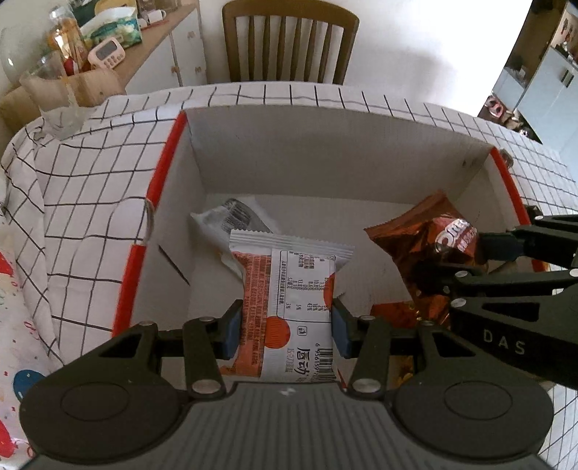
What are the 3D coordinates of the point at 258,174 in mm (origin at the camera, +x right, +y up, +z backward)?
(-27, 53, -236)

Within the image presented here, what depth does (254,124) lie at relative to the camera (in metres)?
0.192

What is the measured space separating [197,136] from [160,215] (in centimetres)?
8.2

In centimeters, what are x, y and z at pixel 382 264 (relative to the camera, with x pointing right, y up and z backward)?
(8.4, -2.6, -23.5)

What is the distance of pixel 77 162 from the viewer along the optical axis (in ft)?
0.905

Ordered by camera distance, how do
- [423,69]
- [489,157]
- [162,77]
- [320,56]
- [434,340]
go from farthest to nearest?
[423,69], [320,56], [162,77], [489,157], [434,340]

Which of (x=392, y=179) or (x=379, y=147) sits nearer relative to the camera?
(x=379, y=147)

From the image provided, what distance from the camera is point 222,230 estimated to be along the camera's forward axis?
0.211 metres

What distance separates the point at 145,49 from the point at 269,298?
1.881 ft

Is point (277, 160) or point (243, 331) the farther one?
point (277, 160)

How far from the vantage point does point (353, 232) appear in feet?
0.814

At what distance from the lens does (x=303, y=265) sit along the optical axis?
0.136 m

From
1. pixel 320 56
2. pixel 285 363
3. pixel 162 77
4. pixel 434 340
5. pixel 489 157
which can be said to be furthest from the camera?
pixel 320 56

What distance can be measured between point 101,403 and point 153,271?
4.08 inches

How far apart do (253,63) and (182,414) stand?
1.027m

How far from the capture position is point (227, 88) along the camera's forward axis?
348 mm

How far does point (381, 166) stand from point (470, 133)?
27.3 centimetres

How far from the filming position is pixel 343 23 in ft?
2.055

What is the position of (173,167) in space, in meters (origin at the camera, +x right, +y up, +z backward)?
(-0.075, 0.044, -0.163)

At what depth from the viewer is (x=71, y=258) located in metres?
0.217

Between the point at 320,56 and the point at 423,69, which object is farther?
the point at 423,69

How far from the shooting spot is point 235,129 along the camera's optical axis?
19.5 centimetres

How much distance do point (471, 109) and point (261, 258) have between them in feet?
4.496
